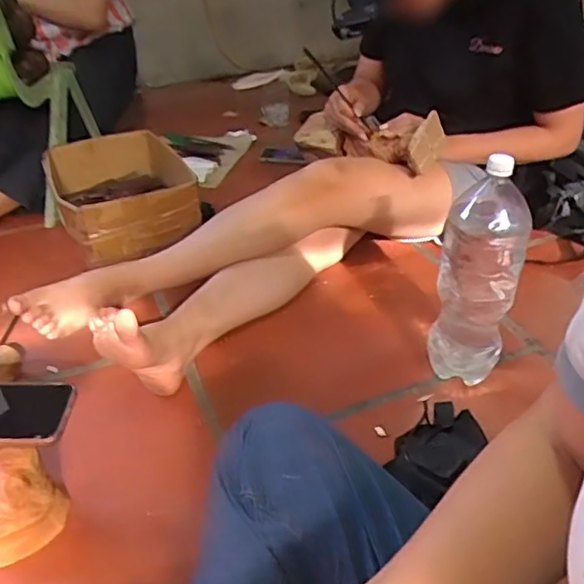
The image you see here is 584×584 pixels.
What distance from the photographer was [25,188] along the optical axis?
137.4 cm

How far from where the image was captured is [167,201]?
106.7cm

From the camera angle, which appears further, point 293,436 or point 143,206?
point 143,206

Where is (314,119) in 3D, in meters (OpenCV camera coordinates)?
(0.043, -0.323, 1.128)

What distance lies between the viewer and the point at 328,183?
3.206 feet

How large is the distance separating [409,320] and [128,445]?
0.481m

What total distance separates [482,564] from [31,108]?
1.234 meters

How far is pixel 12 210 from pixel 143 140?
0.988ft

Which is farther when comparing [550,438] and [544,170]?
[544,170]

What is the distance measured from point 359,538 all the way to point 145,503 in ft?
1.165

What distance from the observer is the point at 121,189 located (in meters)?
1.279

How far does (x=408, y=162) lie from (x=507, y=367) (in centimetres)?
37.3

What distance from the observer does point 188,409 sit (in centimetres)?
85.6

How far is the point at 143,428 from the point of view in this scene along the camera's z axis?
2.671 ft

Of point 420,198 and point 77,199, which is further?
point 77,199

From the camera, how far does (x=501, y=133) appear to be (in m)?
1.112

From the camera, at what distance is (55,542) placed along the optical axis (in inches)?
26.83

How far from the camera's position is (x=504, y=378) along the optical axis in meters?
0.882

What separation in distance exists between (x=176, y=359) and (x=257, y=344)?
176mm

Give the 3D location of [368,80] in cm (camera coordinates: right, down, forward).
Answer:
(15.9, -43.8, 125.2)

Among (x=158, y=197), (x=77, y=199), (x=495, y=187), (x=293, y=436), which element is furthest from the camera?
(x=77, y=199)

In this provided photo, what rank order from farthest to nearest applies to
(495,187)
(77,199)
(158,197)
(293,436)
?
1. (77,199)
2. (158,197)
3. (495,187)
4. (293,436)

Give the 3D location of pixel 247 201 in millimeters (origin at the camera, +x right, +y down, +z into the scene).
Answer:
(-73, -149, 999)
